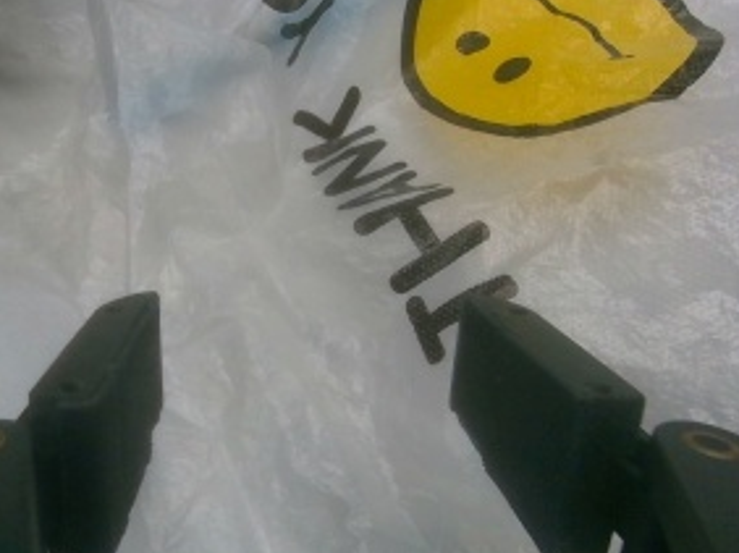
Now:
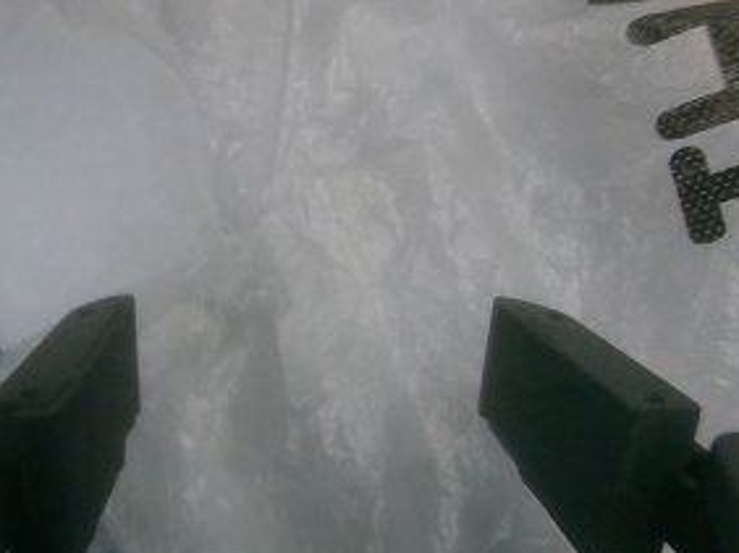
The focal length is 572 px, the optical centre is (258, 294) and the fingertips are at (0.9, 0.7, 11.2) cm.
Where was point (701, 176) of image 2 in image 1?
[424, 316]
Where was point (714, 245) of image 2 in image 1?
[441, 363]
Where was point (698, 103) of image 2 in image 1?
[409, 266]
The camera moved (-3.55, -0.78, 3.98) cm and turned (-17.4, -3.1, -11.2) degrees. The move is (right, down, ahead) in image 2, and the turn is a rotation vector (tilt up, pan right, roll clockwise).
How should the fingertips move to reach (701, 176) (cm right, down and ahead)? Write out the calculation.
Match in image 1: (424, 316)
Lens distortion: small
Without the rotation = (424, 316) rotated by (17.4, 3.1, 11.2) degrees = (473, 176)
Shift in x = 473 - 701 = -228 px
Pixels from centre = 473 - 258 = 215 px
Depth = (focal length × move right - pixels from centre × move ahead) / shift = (572 × (-3.55) - 215 × 3.98) / (-228) = (-2030.6 - 855.7) / (-228) = -2886.3 / (-228) = 12.7 cm
Right of the camera = (x - centre x) × depth / focal length = (701 - 258) × 12.7 / 572 = 9.8 cm
Down from the camera = (y - centre y) × depth / focal length = (176 - 294) × 12.7 / 572 = -2.6 cm
Offset = (right, down, depth) - fingertips = (9.8, -2.6, 12.7) - (0.9, 0.7, 11.2) = (8.9, -3.3, 1.5) cm
Between the fingers? no
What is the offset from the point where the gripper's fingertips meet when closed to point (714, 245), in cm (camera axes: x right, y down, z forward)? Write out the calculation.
Match in image 1: (441, 363)
Lens distortion: small
Without the rotation = (441, 363) rotated by (17.4, 3.1, 11.2) degrees = (476, 227)
Shift in x = 476 - 714 = -238 px
Pixels from centre = 476 - 258 = 218 px
Depth = (focal length × move right - pixels from centre × move ahead) / shift = (572 × (-3.55) - 218 × 3.98) / (-238) = (-2030.6 - 867.64) / (-238) = -2898.24 / (-238) = 12.2 cm
Right of the camera = (x - centre x) × depth / focal length = (714 - 258) × 12.2 / 572 = 9.7 cm
Down from the camera = (y - centre y) × depth / focal length = (245 - 294) × 12.2 / 572 = -1.0 cm
Offset = (right, down, depth) - fingertips = (9.7, -1.0, 12.2) - (0.9, 0.7, 11.2) = (8.8, -1.7, 1.0) cm
Between the fingers? no
